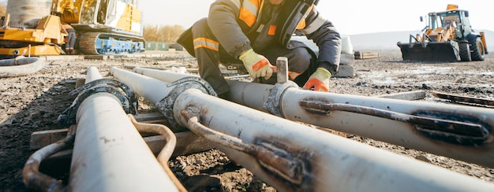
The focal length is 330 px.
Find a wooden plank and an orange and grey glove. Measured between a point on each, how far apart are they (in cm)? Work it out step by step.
Wooden plank: at (406, 95), depth ≈ 199.5 cm
Orange and grey glove: at (256, 64), depth ≈ 149.6 cm
Offset in the image plane ≈ 92.9 cm
Depth offset = 199.5 − 149.6 = 49.9 cm
Straight-line distance = √(offset in the image plane² + depth offset²) = √(92.9² + 49.9²) = 105.5 cm
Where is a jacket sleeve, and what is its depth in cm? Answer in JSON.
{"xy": [323, 40], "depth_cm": 187.2}
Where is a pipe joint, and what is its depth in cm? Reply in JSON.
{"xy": [100, 88], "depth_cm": 131.5}
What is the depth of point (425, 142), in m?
0.959
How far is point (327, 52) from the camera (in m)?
1.810
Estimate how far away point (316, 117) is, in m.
1.206
